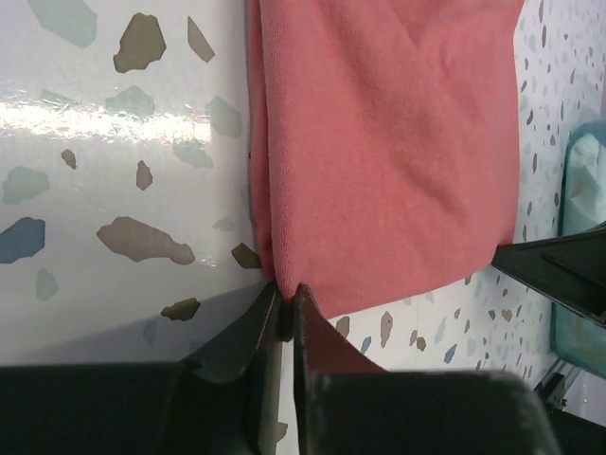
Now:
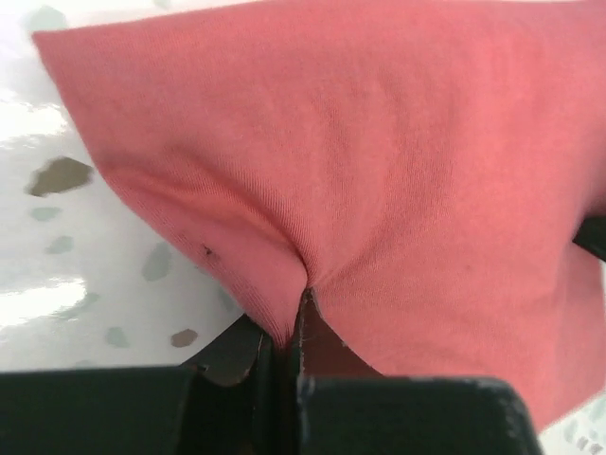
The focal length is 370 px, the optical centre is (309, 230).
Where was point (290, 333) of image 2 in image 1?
on the gripper
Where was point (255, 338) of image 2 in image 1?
on the gripper
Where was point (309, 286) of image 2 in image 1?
moved
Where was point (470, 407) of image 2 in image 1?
on the gripper
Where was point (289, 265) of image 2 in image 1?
moved
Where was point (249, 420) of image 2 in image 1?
on the gripper
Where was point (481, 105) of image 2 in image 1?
out of view
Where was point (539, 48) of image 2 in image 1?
out of view
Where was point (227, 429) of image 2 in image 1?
on the gripper
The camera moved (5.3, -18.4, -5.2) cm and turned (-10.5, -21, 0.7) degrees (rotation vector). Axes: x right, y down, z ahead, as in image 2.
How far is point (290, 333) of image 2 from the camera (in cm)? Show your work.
Same point in image 1: it moves with the camera, so can't triangulate
Estimated depth ~ 9.3 cm
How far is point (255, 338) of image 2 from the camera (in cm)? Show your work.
Same point in image 1: it moves with the camera, so can't triangulate
Estimated depth ~ 8.9 cm
